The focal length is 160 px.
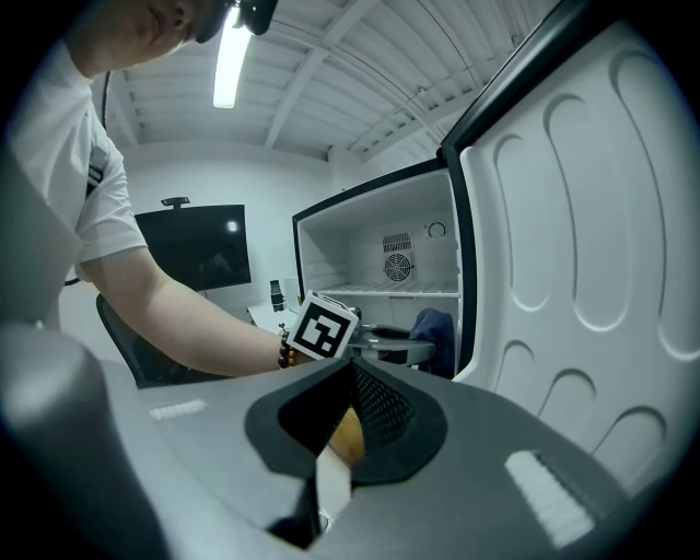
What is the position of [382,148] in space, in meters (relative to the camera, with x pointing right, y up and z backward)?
(0.412, 2.014, -2.203)

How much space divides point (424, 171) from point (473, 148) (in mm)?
108

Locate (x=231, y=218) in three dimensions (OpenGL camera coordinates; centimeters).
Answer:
(-111.8, 52.2, -123.5)

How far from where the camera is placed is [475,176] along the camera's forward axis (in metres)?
0.13

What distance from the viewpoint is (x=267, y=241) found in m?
1.76

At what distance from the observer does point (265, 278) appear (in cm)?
173.4

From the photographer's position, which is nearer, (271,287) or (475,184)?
(475,184)

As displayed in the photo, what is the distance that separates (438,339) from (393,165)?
3.61 metres

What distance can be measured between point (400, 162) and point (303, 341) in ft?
11.89

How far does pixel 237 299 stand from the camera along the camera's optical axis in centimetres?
153.2

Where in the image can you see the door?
(592,275)

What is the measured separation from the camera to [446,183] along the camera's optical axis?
23.1 cm

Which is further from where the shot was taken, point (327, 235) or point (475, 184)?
point (327, 235)

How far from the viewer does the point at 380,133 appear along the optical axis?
6.602ft

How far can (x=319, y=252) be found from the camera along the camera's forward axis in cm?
47.6

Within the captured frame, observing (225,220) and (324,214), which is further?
(225,220)

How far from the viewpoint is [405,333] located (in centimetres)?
24.7

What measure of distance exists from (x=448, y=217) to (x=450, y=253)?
94 millimetres
